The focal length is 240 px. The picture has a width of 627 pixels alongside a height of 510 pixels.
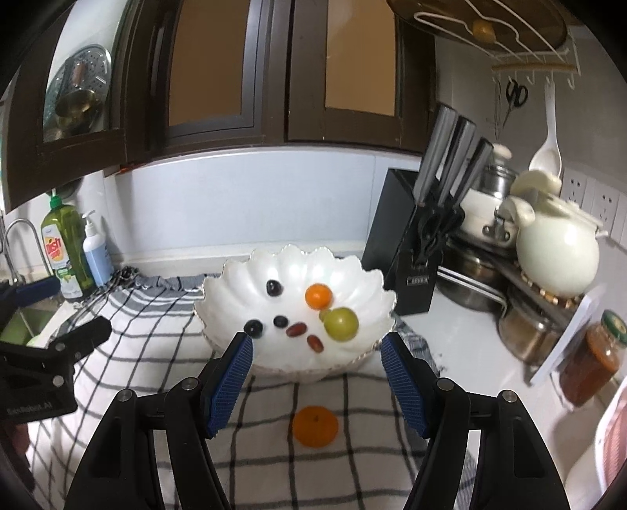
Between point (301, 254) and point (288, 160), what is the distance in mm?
182

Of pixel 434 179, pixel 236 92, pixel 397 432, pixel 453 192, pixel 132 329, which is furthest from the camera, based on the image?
pixel 236 92

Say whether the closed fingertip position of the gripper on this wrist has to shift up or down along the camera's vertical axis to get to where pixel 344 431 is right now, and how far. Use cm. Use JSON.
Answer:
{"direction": "down", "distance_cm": 13.9}

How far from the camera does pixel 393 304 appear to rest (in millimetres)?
319

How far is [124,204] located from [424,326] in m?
0.65

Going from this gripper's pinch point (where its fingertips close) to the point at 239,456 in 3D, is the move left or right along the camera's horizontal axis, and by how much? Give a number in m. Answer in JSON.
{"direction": "left", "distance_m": 0.081}

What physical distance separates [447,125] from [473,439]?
36.2cm

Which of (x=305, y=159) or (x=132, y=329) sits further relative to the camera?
(x=305, y=159)

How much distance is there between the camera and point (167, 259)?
45.9cm

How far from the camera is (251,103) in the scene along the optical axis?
46.4cm

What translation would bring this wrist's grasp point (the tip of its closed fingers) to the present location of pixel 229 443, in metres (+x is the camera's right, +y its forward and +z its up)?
(-0.095, 0.067, -0.148)

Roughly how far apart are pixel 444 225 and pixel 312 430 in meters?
0.30

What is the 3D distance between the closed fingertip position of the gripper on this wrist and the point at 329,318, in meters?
0.20

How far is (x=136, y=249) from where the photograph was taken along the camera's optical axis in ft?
1.46

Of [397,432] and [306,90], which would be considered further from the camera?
[306,90]

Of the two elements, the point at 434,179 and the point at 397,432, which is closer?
the point at 397,432

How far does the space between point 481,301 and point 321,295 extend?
0.31m

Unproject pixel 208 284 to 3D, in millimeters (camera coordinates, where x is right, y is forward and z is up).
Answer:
(-167, 346, -21)

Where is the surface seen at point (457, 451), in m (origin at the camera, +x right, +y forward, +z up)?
(0.038, 0.042, -0.048)

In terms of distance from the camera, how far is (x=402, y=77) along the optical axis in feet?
1.35

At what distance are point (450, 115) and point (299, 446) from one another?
387mm

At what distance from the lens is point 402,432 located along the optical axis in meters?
0.21

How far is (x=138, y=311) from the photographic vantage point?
36.5 centimetres

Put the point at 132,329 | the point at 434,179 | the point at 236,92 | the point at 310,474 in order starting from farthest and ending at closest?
the point at 236,92 > the point at 132,329 > the point at 434,179 > the point at 310,474

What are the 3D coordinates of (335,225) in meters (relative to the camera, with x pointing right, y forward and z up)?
(0.039, 0.505, 0.094)

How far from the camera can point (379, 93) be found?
1.464 feet

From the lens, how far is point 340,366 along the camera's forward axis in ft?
0.77
